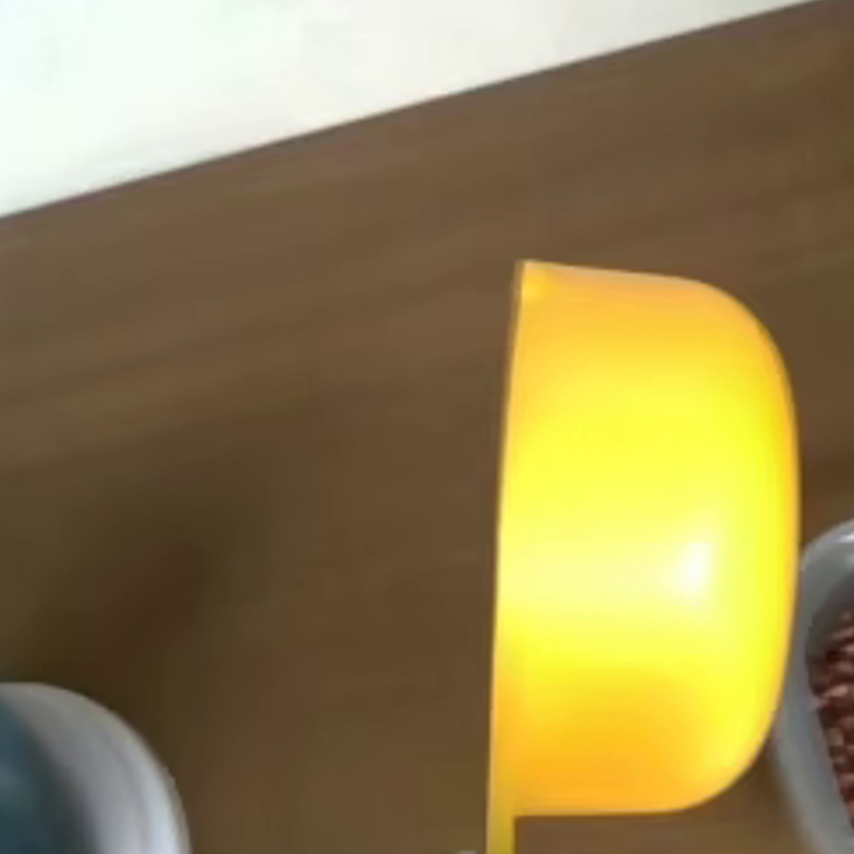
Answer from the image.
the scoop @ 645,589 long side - 5.3 centimetres
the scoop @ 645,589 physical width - 2.7 centimetres
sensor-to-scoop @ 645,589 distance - 9.9 centimetres
